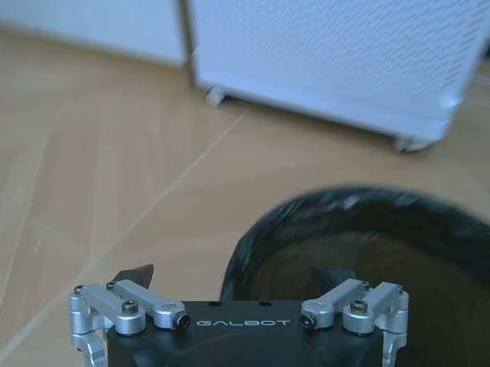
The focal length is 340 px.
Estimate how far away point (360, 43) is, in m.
0.59
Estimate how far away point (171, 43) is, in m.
0.89
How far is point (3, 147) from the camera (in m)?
0.85
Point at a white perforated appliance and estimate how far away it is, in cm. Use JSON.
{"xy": [379, 55], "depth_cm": 58.5}
